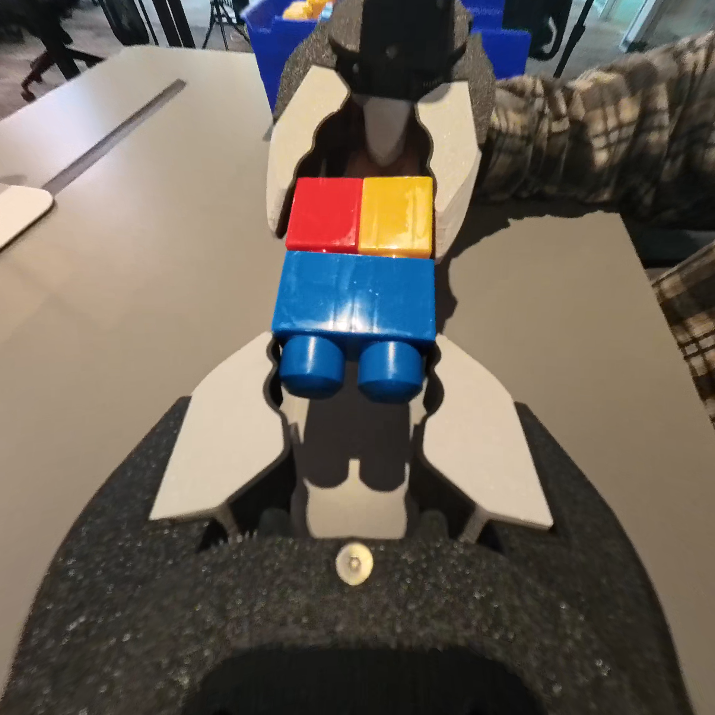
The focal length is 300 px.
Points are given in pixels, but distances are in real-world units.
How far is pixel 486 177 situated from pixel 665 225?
210 millimetres

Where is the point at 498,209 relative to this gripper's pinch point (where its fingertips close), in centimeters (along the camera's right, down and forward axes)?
(14.6, -14.2, 16.4)

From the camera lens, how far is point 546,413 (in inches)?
7.72

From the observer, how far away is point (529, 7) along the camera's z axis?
135.4cm

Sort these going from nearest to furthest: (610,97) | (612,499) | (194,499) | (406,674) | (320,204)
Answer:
(406,674) < (194,499) < (320,204) < (612,499) < (610,97)

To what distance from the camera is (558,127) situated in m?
0.251

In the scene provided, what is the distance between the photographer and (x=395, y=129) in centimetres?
17.9

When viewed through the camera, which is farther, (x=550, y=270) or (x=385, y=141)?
(x=550, y=270)

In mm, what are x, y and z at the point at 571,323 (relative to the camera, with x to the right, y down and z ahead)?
(167, -26, 234)

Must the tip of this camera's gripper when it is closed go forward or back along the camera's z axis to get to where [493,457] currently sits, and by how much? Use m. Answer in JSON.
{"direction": "back", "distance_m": 0.071}

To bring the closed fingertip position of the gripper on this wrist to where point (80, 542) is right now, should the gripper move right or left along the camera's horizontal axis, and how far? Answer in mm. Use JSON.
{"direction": "left", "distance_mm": 50}

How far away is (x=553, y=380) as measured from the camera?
8.21 inches

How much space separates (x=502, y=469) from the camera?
70 mm

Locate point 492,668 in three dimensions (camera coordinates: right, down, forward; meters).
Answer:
(0.018, 0.041, 0.040)

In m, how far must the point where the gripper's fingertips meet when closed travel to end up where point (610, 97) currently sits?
0.310

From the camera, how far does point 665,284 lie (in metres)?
0.270

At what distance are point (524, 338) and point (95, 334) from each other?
1.054 feet

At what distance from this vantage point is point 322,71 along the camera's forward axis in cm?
15.4

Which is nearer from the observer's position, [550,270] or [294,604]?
[294,604]

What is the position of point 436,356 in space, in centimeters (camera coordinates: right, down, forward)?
(3.1, -0.1, 11.8)

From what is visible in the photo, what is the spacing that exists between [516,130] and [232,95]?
0.425 metres

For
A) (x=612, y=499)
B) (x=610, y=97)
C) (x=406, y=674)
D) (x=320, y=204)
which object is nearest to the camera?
(x=406, y=674)

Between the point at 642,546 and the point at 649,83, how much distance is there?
0.341 meters

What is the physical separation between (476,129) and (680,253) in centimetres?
37.2

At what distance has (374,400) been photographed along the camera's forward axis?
0.124 m

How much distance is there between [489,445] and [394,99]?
0.633 ft

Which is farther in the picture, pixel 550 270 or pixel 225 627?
pixel 550 270
